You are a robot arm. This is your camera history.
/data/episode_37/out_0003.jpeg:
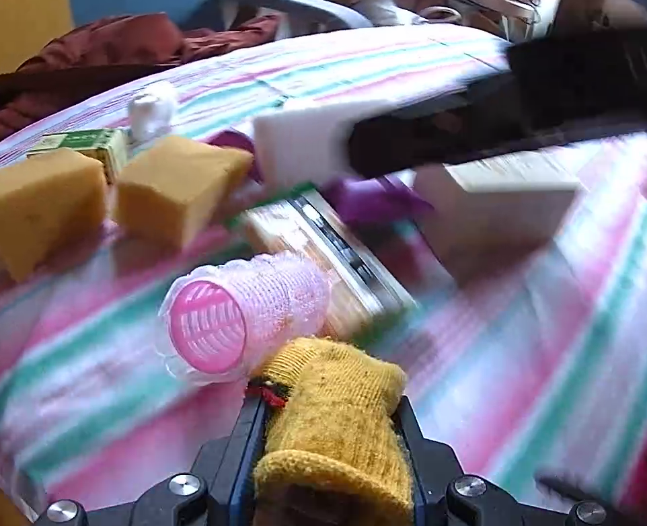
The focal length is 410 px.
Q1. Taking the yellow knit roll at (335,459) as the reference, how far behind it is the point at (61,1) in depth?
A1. ~0.523 m.

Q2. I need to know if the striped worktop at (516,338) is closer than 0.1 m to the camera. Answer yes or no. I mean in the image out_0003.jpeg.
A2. No.

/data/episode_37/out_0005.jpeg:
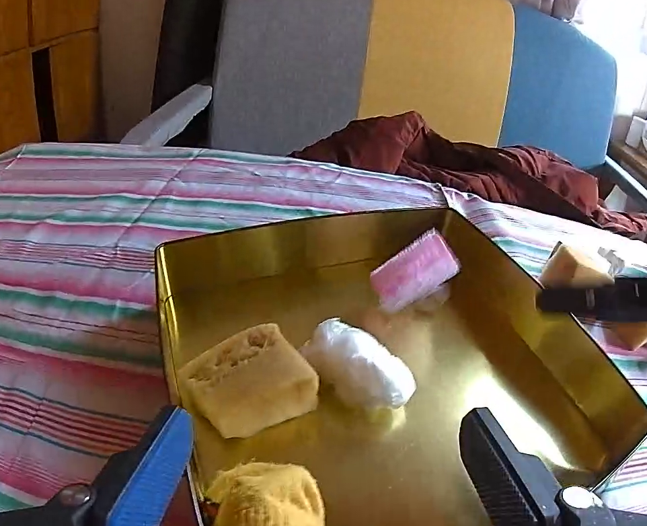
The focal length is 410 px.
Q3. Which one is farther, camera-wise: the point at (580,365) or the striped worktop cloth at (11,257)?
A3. The striped worktop cloth at (11,257).

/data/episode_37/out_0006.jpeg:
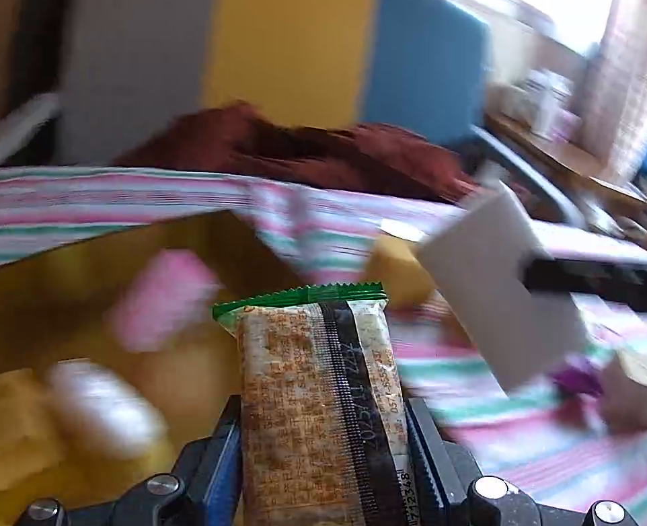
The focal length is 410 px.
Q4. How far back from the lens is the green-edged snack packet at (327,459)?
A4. ~0.092 m.

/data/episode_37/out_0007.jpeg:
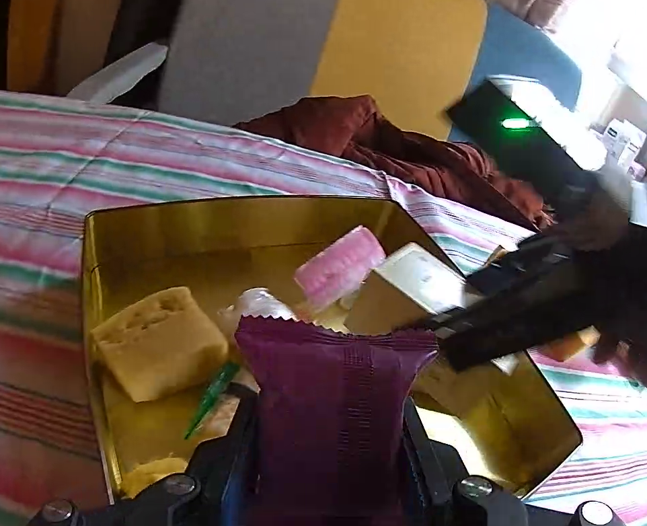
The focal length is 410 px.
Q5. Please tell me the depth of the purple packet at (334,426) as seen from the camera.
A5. ~0.096 m.

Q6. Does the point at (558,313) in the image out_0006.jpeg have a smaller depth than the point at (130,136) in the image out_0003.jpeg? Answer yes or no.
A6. Yes.

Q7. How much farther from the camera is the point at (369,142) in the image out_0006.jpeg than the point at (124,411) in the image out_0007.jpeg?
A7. 0.463 m.

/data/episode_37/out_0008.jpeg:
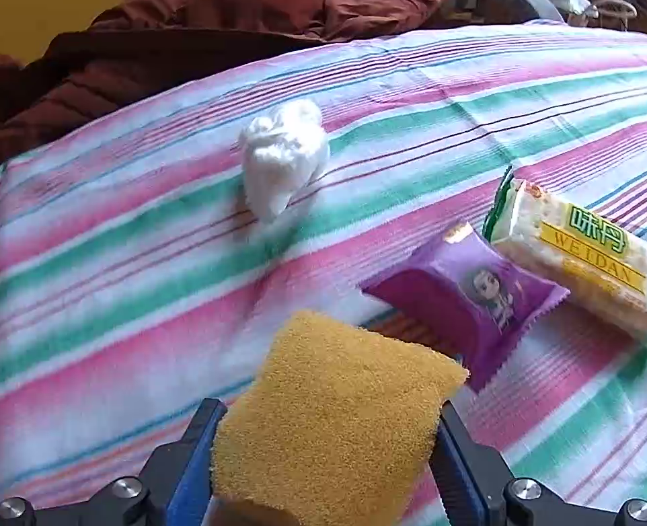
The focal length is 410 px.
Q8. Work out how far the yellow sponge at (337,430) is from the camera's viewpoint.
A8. ~0.101 m.

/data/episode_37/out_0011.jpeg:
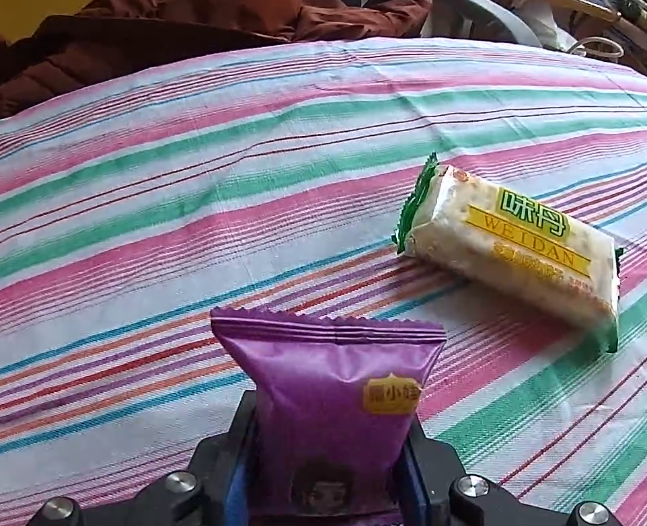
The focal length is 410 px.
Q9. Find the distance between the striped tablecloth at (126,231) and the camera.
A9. ~0.161 m.

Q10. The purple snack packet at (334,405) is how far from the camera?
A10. ~0.083 m.

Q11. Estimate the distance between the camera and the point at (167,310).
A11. ~0.139 m.

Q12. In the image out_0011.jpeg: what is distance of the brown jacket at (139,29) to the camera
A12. ~0.302 m.

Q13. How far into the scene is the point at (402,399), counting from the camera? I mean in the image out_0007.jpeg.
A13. ~0.098 m.

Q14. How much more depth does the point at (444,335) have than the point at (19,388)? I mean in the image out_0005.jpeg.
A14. ~0.090 m.

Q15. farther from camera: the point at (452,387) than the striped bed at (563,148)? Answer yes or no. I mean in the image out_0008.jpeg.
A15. No.

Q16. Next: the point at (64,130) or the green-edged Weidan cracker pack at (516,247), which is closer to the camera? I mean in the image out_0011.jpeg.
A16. The green-edged Weidan cracker pack at (516,247).

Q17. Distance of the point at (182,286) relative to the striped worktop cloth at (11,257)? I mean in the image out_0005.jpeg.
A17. ~0.215 m.

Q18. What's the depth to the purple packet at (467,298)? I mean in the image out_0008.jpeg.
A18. ~0.134 m.

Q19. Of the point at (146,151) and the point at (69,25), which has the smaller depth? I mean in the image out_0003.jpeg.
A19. The point at (146,151).

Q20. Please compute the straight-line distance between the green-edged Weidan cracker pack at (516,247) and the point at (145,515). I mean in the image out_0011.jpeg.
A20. ~0.151 m.

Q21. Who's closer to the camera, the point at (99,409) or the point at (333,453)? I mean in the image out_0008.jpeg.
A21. The point at (333,453).

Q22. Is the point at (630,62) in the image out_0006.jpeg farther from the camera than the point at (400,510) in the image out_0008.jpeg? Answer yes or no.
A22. Yes.

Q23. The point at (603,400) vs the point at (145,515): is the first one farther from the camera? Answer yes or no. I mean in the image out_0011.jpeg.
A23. Yes.

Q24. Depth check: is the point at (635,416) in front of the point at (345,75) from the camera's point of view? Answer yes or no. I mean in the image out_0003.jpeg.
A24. Yes.

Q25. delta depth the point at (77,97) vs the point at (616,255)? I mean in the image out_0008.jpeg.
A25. ~0.137 m.

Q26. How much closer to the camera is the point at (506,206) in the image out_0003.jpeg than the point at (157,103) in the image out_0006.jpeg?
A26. 0.669 m.

